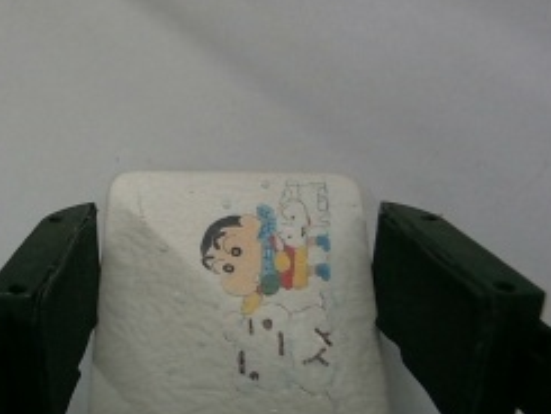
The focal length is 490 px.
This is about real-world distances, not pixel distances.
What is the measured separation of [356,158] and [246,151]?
0.031m

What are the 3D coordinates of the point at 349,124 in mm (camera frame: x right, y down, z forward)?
(21, -24, 147)

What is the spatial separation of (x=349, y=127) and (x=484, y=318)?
3.41 inches

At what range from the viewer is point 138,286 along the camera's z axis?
85 mm

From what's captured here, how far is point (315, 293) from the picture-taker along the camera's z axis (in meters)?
0.088

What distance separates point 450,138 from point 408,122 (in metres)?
0.012

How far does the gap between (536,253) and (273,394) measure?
86 mm

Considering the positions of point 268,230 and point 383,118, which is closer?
point 268,230

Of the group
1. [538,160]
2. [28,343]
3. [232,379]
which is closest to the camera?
[28,343]

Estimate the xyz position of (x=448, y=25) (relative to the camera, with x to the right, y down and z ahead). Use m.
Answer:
(0.055, -0.058, 0.168)

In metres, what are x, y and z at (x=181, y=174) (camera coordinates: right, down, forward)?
(-0.019, -0.006, 0.095)

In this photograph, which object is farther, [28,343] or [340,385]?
[340,385]

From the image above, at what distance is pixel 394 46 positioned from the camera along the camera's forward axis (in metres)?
0.162

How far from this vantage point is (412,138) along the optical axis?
147 millimetres

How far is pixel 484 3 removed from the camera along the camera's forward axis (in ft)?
0.570

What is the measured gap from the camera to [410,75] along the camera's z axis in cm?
15.7

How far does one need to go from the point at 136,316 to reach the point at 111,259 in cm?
1.2

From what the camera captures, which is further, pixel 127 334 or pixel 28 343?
pixel 127 334

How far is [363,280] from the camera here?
0.300ft

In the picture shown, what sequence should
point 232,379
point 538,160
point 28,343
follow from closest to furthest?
point 28,343
point 232,379
point 538,160

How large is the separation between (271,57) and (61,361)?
11.6 centimetres

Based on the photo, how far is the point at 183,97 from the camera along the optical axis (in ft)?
0.480

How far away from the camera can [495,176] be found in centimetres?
14.4
